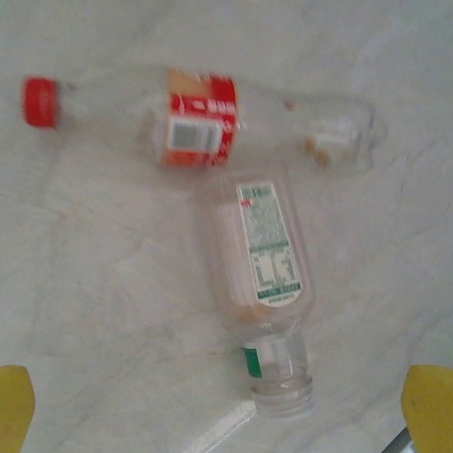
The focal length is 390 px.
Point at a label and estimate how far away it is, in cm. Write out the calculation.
Pixel: (274, 265)
Endpoints: (258, 182), (282, 306)
Span in the image = sqrt((282 - 258)^2 + (306 - 182)^2) = 126 px
Physical span: about 7.7 cm
Depth = focal length * physical span / span in the image = 390 * 7.7 / 126 = 23.8 cm
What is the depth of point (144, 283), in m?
0.270
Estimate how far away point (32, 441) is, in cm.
23.6
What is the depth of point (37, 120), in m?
0.234
